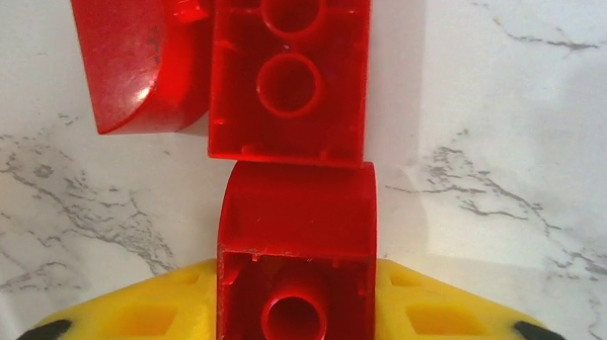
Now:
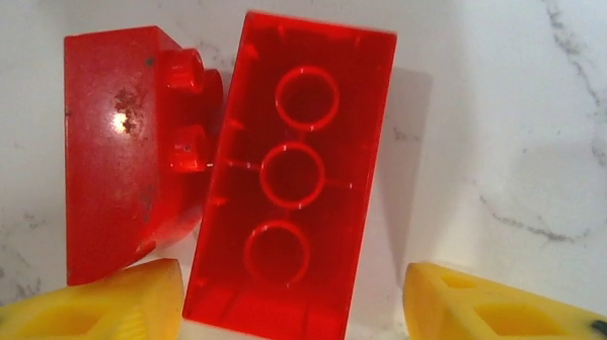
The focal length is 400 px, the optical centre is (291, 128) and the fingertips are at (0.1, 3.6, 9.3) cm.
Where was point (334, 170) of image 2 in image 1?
out of view
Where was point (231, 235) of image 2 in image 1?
[242, 81]
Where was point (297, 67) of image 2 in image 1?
out of view
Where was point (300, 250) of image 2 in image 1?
[311, 77]
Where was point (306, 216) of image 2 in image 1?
[311, 46]
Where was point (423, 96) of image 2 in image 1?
out of view
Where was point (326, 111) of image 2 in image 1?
out of view
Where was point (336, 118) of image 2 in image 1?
out of view
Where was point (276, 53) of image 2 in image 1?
out of view
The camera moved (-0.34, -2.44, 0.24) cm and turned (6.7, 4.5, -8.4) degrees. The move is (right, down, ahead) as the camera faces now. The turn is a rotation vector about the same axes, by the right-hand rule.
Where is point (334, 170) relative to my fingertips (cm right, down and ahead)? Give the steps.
Match in image 1: out of view, so can't triangulate
Depth ≈ 7.9 cm
Right of the camera = (x − centre x) × depth ÷ focal length = (334 − 291) × 7.9 ÷ 400 = 0.8 cm
Down from the camera = (y − centre y) × depth ÷ focal length = (170 − 128) × 7.9 ÷ 400 = 0.8 cm
From the fingertips = (right, down, depth) − fingertips = (0.8, 0.8, 7.9) − (0.1, 3.6, 9.3) = (0.7, -2.8, -1.4) cm
Between the fingers? no
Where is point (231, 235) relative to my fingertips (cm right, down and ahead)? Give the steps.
Match in image 1: (242, 81)
Lens distortion: small
With the camera's turn undone = (242, 81) rotated by (-6.7, -4.5, 8.4) degrees = (214, 119)
Shift in y = 119 − 235 = -116 px
Pixels from centre = 119 − 128 = -9 px
Depth = (focal length × move down − pixels from centre × move ahead) ÷ shift = (400 × (-2.44) − (-9) × 0.24) ÷ (-116) = (-976 − (-2.16)) ÷ (-116) = -973.84 ÷ (-116) = 8.4 cm
Right of the camera = (x − centre x) × depth ÷ focal length = (231 − 291) × 8.4 ÷ 400 = -1.3 cm
Down from the camera = (y − centre y) × depth ÷ focal length = (235 − 128) × 8.4 ÷ 400 = 2.2 cm
From the fingertips = (right, down, depth) − fingertips = (-1.3, 2.2, 8.4) − (0.1, 3.6, 9.3) = (-1.4, -1.4, -0.9) cm
Between the fingers? maybe
